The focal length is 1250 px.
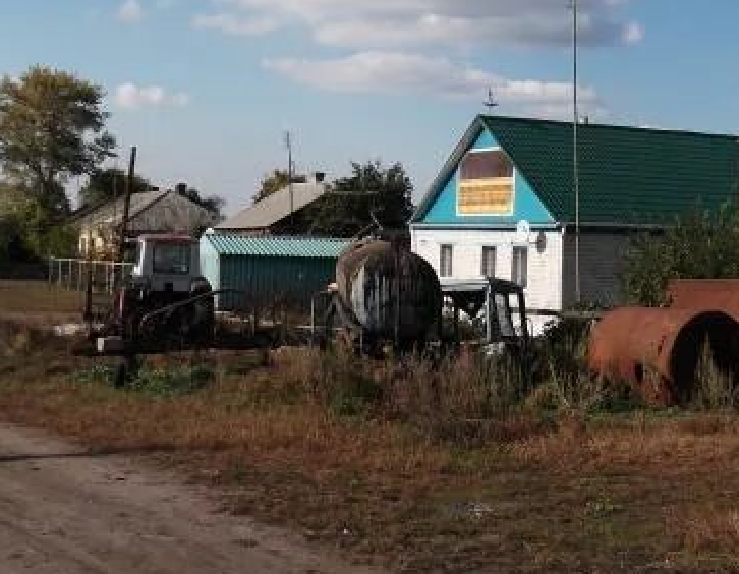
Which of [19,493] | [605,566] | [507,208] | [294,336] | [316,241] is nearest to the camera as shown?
[605,566]

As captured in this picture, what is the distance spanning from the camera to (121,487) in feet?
35.6

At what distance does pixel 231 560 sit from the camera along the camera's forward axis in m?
8.29

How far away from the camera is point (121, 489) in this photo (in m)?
10.8

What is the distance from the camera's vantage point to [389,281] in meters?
19.3

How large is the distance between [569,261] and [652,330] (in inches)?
535

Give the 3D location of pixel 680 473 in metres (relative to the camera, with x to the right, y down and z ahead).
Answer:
(2.88, 1.72, 11.59)

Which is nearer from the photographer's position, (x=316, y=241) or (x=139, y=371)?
(x=139, y=371)

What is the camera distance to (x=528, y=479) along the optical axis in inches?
441

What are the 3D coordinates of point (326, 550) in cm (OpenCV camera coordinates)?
(-28, 177, 857)

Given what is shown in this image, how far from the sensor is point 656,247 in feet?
75.6

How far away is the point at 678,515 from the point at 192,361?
473 inches

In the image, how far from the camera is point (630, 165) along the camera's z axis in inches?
1336

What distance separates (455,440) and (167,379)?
6354mm

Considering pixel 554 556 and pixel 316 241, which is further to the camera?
pixel 316 241

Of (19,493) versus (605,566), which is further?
(19,493)

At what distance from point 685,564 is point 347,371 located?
813cm

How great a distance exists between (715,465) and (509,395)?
357cm

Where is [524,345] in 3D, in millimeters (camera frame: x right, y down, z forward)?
(2253, 840, 18201)

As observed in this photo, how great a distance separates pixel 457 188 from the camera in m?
34.5

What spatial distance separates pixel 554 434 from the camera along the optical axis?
13523mm

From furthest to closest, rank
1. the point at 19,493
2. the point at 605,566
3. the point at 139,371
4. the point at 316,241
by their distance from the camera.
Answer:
the point at 316,241
the point at 139,371
the point at 19,493
the point at 605,566

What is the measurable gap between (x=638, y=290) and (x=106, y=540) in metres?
15.6
